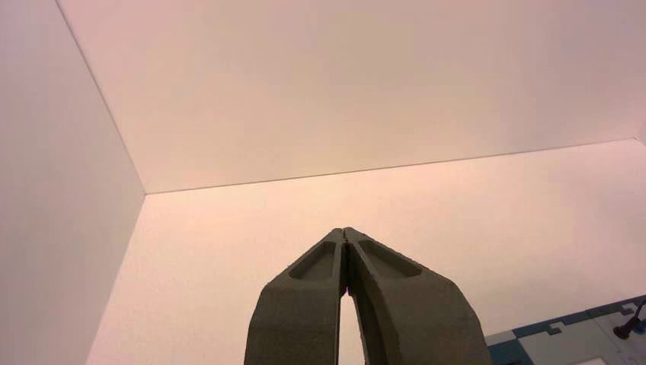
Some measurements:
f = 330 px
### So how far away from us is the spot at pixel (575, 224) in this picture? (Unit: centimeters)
Approximately 59.0 cm

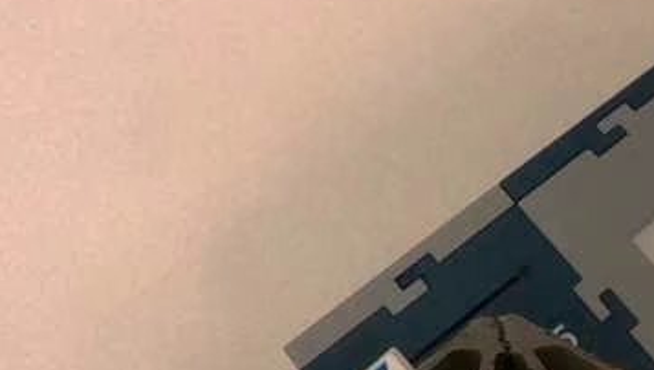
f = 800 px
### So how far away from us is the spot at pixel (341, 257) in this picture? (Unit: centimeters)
Approximately 38.3 cm

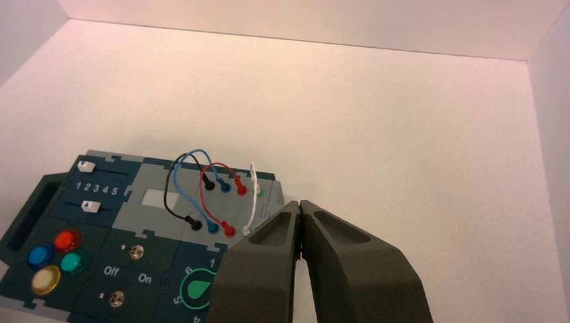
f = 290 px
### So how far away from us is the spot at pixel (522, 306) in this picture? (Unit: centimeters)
Approximately 36.1 cm

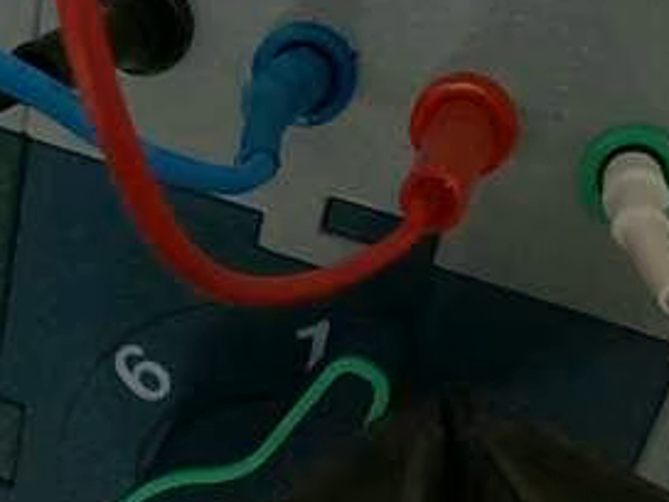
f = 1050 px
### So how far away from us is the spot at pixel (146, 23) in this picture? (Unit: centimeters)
Approximately 13.9 cm

